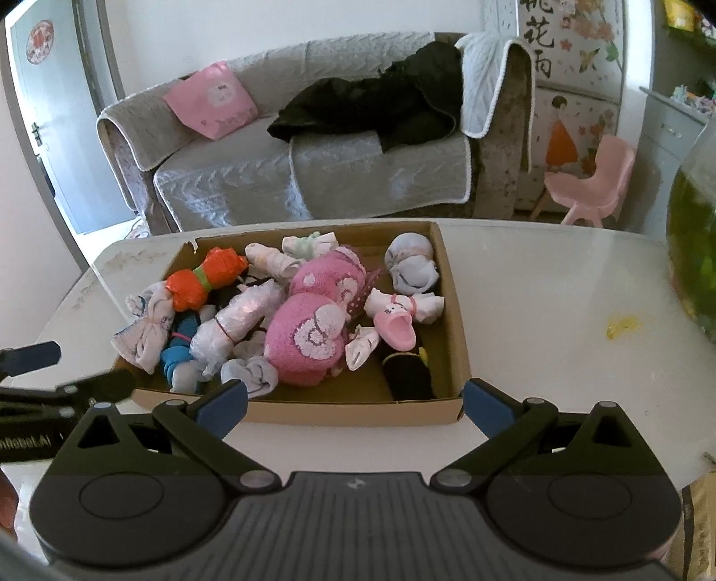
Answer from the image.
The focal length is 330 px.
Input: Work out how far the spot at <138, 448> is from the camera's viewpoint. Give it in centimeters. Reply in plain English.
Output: Along the camera's viewing axis, the spot at <138, 448> is 5.7 cm out.
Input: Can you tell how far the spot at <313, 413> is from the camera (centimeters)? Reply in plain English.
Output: Seen from the camera, the spot at <313, 413> lies at a depth of 22.5 cm.
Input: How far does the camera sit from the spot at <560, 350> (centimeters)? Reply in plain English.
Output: The spot at <560, 350> is at a depth of 26.7 cm.
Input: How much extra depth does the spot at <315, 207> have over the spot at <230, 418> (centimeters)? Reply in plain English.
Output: The depth of the spot at <315, 207> exceeds that of the spot at <230, 418> by 99.3 cm.
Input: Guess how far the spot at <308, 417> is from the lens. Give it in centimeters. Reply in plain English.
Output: The distance from the camera to the spot at <308, 417> is 23.4 cm.
